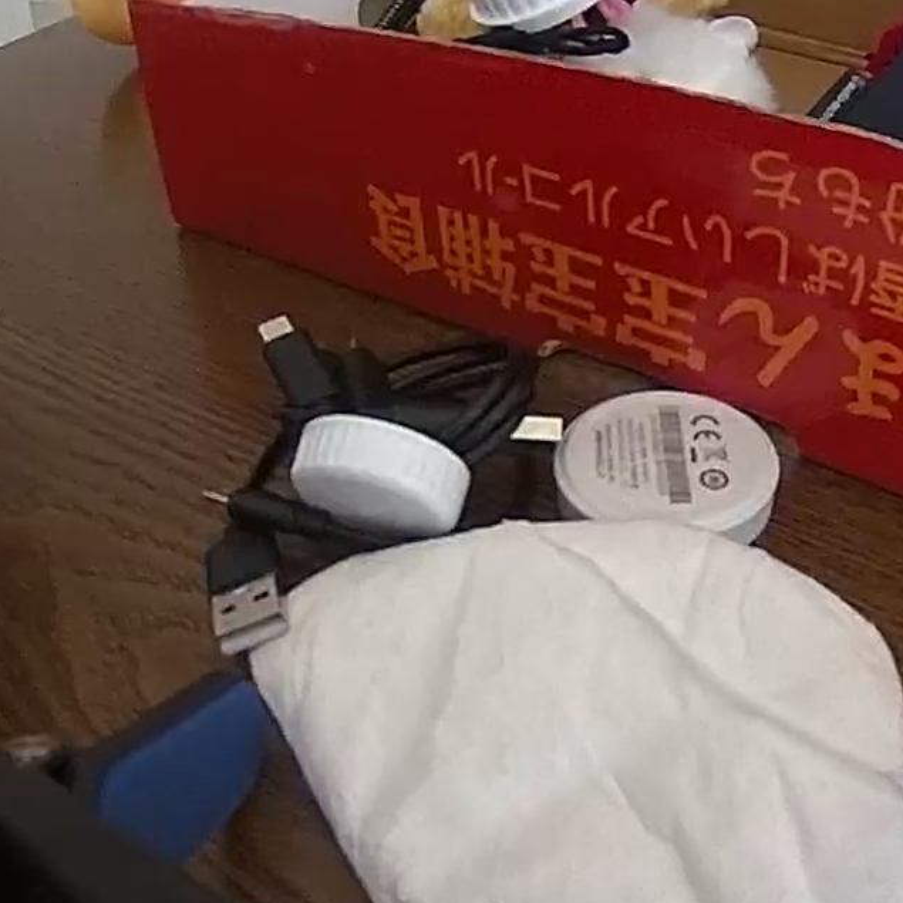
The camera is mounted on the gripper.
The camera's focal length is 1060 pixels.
The way the white disc near (x=667, y=469) must go, vertically in the frame, to land at the white paper tissue near (x=596, y=733) is down.
With the white paper tissue near (x=596, y=733) as the reference, the white round cap near (x=383, y=477) lies to the left in the picture.
Along the image's vertical axis, the white round cap near (x=383, y=477) is displaced from the white paper tissue near (x=596, y=733) in this direction: up.
In this photo, the way the white disc near (x=667, y=469) must go, left or right, to reach the white round cap near (x=383, y=477) is left.
